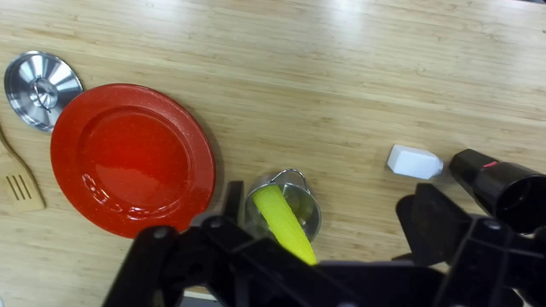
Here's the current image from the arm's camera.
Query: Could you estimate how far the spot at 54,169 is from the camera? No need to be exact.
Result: 19 in or so.
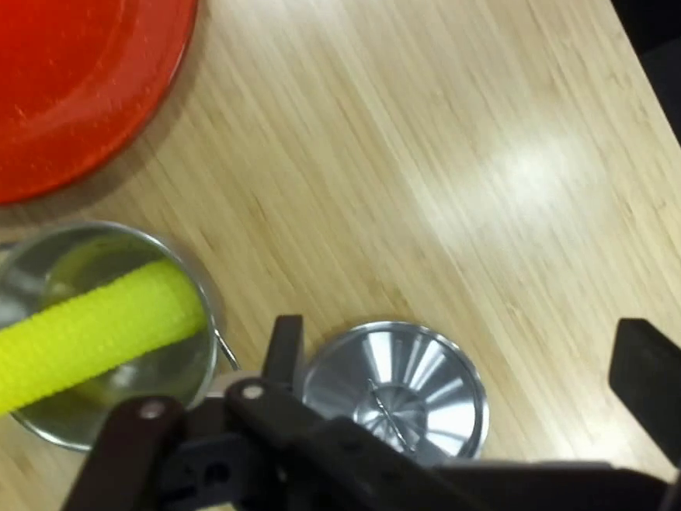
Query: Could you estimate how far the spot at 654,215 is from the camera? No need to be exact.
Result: 13 in or so.
